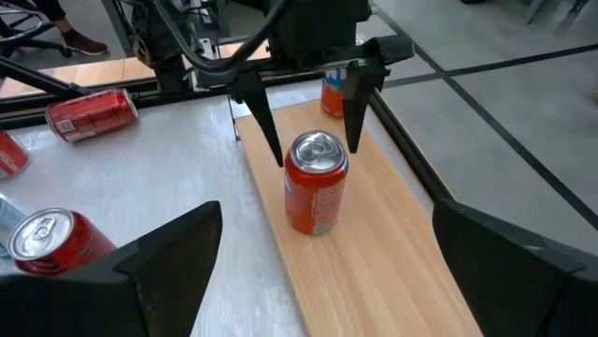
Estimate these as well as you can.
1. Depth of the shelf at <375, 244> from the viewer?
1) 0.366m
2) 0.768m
1
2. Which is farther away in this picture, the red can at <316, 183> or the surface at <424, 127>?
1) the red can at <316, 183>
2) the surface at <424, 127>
2
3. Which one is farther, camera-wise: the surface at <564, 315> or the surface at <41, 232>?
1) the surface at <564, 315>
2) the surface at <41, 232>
2
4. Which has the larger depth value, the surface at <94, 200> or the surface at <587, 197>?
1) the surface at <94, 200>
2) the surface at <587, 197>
2
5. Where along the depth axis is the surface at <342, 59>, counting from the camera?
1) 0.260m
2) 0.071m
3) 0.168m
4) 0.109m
1
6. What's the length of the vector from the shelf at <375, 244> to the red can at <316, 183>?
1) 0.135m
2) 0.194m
1
